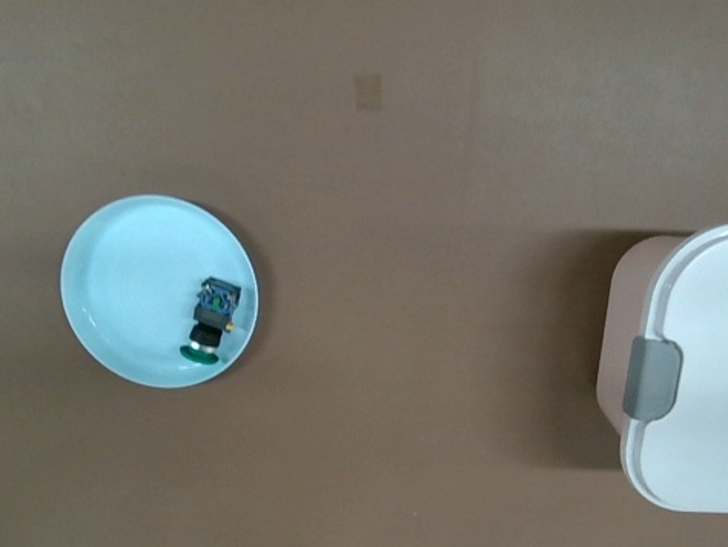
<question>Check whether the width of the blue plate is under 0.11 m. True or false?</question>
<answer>False.</answer>
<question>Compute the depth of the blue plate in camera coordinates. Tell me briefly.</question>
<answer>Depth: 0.571 m.</answer>
